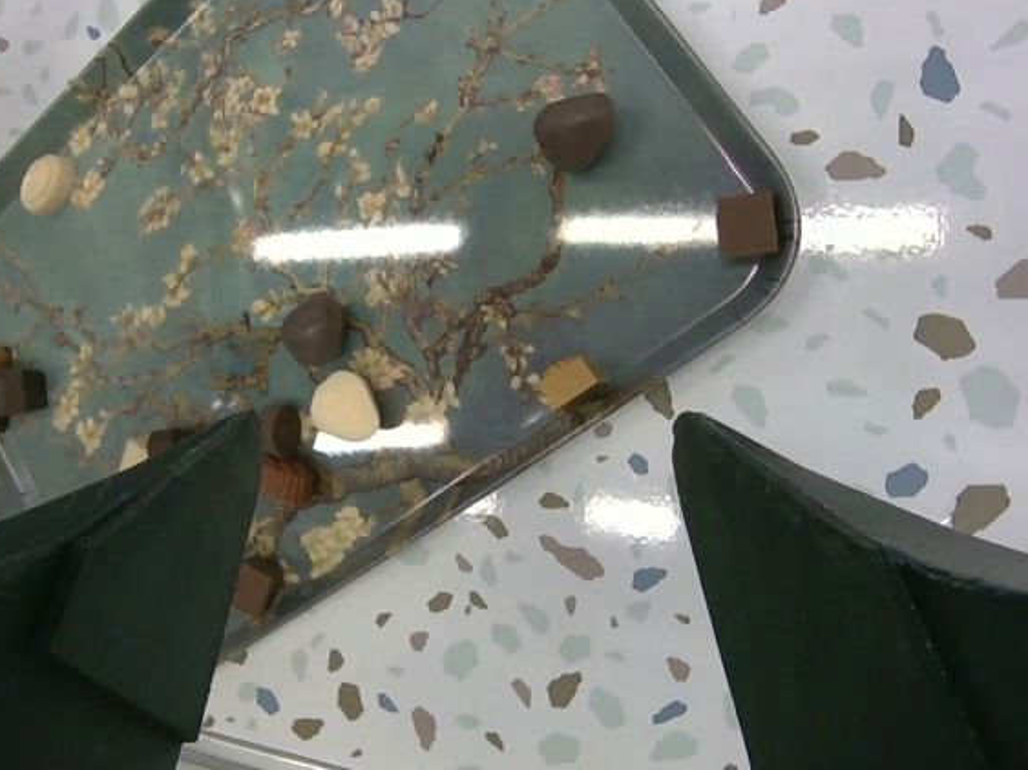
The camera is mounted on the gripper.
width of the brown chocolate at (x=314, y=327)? 3.1 cm.
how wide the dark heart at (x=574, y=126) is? 3.2 cm.
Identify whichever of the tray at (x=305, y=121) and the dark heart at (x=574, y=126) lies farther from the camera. The tray.
